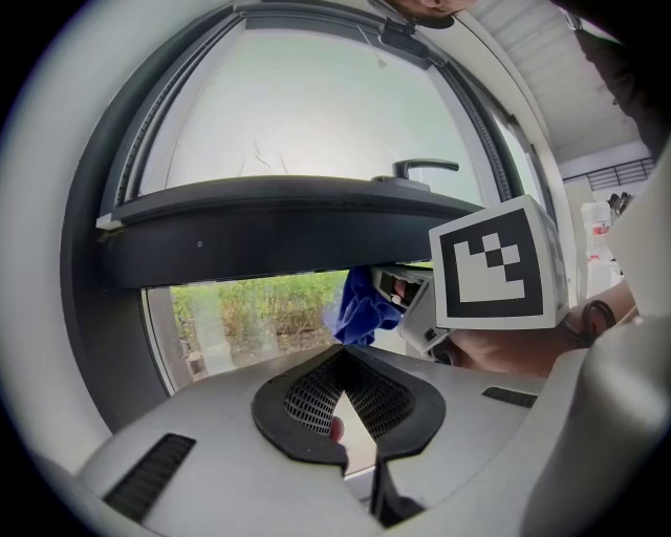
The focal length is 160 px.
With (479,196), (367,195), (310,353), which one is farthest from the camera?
(479,196)

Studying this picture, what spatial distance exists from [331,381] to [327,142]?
320 millimetres

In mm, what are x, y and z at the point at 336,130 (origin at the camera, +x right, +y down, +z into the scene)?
(-12, -246, 236)

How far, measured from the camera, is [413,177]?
0.287 metres

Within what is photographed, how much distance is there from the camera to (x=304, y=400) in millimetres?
63

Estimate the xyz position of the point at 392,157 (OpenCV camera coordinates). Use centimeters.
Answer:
(9.9, -21.4, 27.0)

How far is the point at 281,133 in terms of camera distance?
0.680 feet

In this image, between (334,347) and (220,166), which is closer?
(334,347)

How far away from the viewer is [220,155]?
0.179 m

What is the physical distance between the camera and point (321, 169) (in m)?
0.226

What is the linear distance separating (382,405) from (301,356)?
0.053 meters

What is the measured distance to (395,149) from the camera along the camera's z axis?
0.274 meters

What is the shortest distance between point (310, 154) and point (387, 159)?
0.480 feet

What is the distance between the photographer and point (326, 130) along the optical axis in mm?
230

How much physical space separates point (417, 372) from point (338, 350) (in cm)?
5.0

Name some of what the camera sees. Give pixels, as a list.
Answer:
- cloth (361, 307)

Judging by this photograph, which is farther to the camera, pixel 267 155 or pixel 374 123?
pixel 374 123

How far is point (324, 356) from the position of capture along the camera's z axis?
8.7cm
